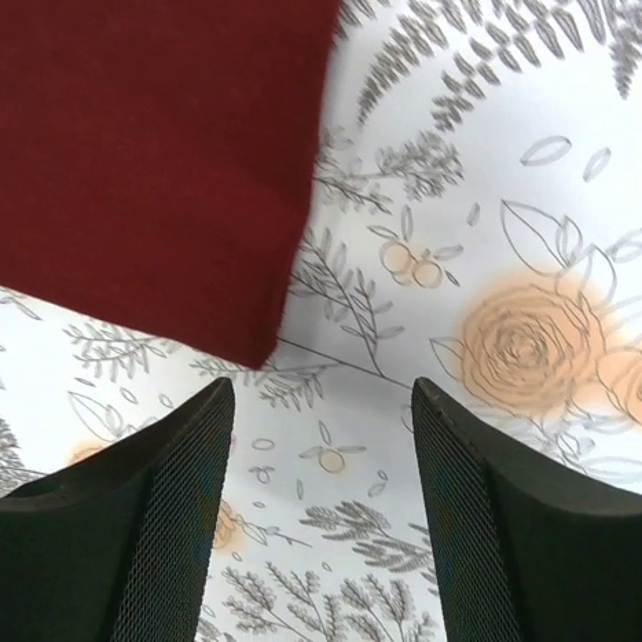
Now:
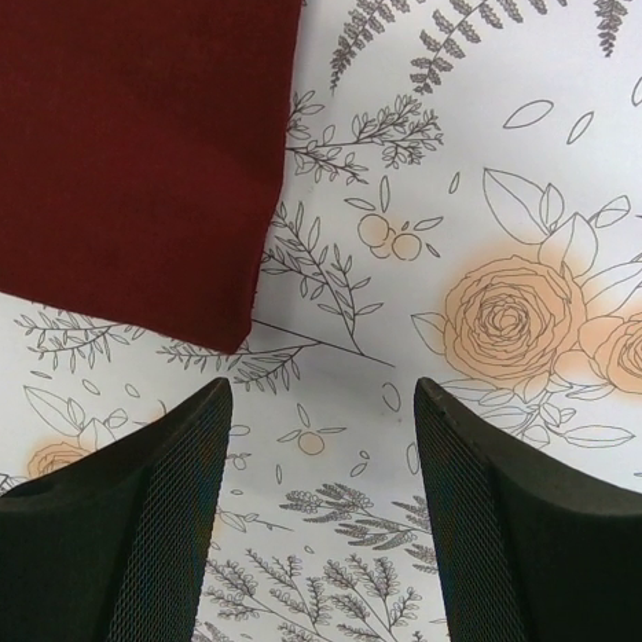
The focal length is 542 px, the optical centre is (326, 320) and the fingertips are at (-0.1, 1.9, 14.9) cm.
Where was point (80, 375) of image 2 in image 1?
[120, 384]
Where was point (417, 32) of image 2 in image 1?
[438, 72]
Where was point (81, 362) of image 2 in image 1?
[121, 371]
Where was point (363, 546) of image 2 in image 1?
[380, 567]
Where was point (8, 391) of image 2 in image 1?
[55, 395]
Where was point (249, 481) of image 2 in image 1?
[271, 495]
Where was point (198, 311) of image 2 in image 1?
[229, 328]
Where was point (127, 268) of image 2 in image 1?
[165, 286]
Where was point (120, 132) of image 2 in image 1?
[165, 161]
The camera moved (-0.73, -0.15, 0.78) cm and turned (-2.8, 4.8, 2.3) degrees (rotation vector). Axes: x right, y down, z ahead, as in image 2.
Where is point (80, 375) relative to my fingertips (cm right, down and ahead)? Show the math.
Match in image 1: (120, 384)
Lens distortion: small
With the camera's turn undone = (120, 384) rotated by (2.8, -4.8, -2.3) degrees = (70, 368)
Disparity in x = 70 - 80 = -10 px
Pixels from centre = 70 - 326 = -256 px
Depth = (focal length * move right - pixels from centre * move ahead) / disparity = (542 * (-0.73) - (-256) * 0.78) / (-10) = (-395.66 - (-199.68)) / (-10) = -195.98 / (-10) = 19.6 cm
Right of the camera = (x - centre x) * depth / focal length = (80 - 326) * 19.6 / 542 = -8.9 cm
Down from the camera = (y - centre y) * depth / focal length = (375 - 320) * 19.6 / 542 = 2.0 cm
From the fingertips = (right, down, depth) - fingertips = (-8.9, 2.0, 19.6) - (-0.1, 1.9, 14.9) = (-8.8, 0.1, 4.7) cm
If I closed now, would that point be between the fingertips? no
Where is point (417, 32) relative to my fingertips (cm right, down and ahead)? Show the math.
Match in image 1: (438, 72)
Lens distortion: small
With the camera's turn undone = (438, 72) rotated by (2.8, -4.8, -2.3) degrees = (383, 39)
Disparity in x = 383 - 417 = -34 px
Pixels from centre = 383 - 326 = 57 px
Depth = (focal length * move right - pixels from centre * move ahead) / disparity = (542 * (-0.73) - 57 * 0.78) / (-34) = (-395.66 - 44.46) / (-34) = -440.12 / (-34) = 12.9 cm
Right of the camera = (x - centre x) * depth / focal length = (417 - 326) * 12.9 / 542 = 2.2 cm
Down from the camera = (y - centre y) * depth / focal length = (32 - 320) * 12.9 / 542 = -6.9 cm
From the fingertips = (right, down, depth) - fingertips = (2.2, -6.9, 12.9) - (-0.1, 1.9, 14.9) = (2.3, -8.8, -2.0) cm
If I closed now, would that point be between the fingertips? no
